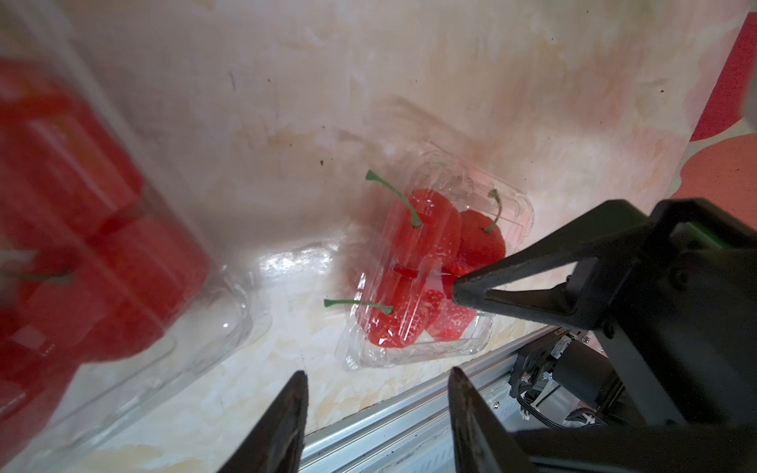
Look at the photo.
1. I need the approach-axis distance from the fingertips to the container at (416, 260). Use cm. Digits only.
4.9
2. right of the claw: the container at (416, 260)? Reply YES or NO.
YES
